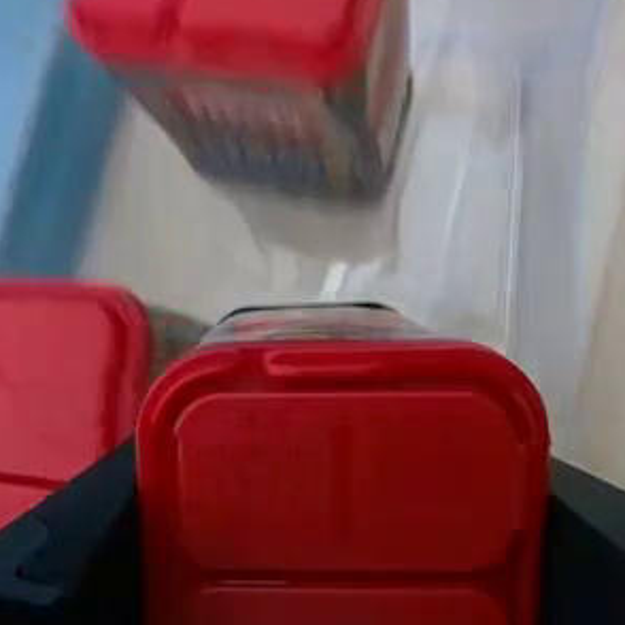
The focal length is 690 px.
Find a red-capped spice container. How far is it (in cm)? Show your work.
Pixel: (345, 438)
Edge pixels: (141, 511), (543, 511)
Size in pixels = 543 - 141 = 402 px
Physical size: about 4.4 cm
Depth = focal length * physical size / size in pixels = 690 * 4.4 / 402 = 7.6 cm
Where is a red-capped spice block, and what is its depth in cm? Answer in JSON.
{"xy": [43, 375], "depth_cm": 13.5}
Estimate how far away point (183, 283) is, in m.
0.221
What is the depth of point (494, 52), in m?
0.204
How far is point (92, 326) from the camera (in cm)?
13.4
